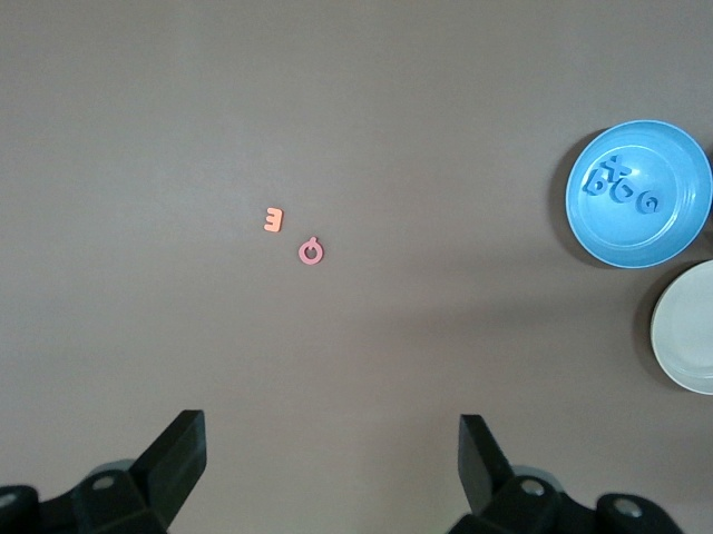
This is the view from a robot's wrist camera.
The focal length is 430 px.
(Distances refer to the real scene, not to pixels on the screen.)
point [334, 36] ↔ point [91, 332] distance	546 millimetres
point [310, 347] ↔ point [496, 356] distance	273 millimetres
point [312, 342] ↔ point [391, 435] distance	186 millimetres
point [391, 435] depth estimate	648 millimetres
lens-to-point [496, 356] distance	633 millimetres
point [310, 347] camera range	632 millimetres
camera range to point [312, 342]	631 millimetres
